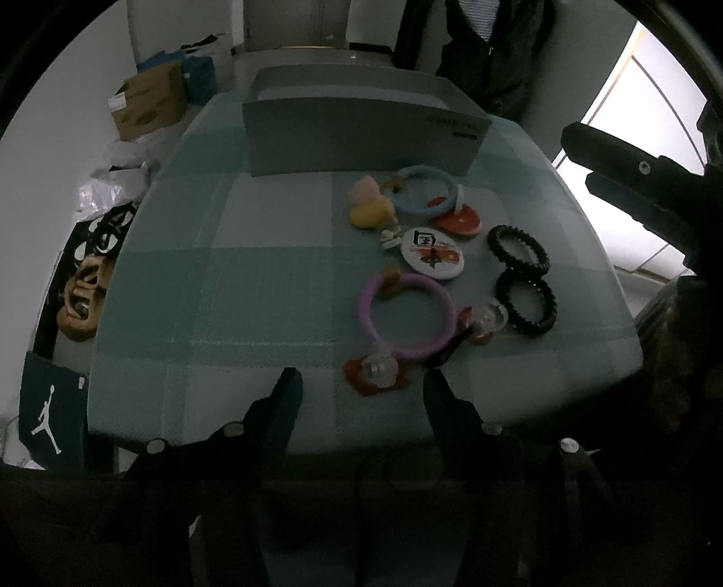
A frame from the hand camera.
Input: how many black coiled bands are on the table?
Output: two
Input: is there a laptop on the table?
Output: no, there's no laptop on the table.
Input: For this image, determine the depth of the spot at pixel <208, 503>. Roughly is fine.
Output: approx. 2 inches
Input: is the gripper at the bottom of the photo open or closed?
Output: open
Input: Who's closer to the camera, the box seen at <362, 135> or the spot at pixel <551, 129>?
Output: the box seen at <362, 135>
